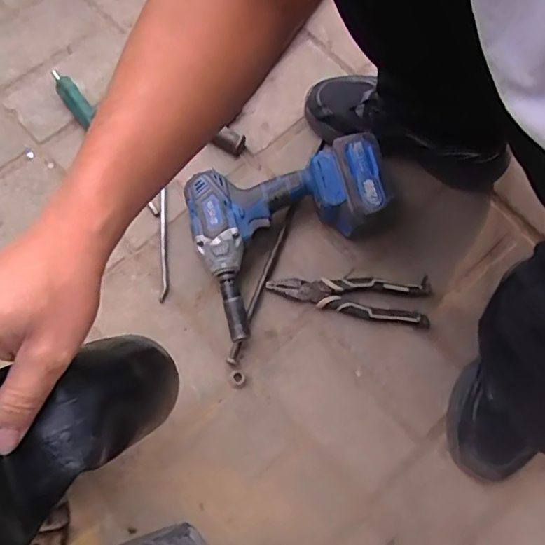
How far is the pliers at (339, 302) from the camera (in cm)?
65.0
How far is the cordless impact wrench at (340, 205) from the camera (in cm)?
64.1
